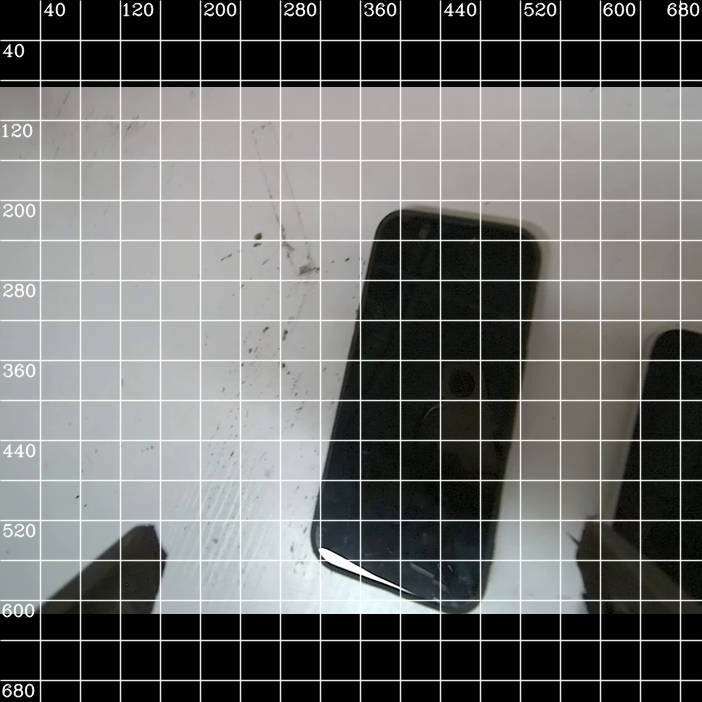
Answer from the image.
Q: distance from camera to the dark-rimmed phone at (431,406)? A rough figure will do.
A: 7 in
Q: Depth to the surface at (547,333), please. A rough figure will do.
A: 7 in
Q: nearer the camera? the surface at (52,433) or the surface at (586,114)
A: The surface at (586,114)
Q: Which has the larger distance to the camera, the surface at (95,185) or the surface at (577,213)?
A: The surface at (95,185)
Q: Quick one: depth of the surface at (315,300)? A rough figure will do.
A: 8 in
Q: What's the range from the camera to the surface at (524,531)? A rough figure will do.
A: 7 in
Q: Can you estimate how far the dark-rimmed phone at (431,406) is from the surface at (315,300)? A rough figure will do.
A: 3 in
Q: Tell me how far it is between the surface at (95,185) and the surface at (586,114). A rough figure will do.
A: 10 in
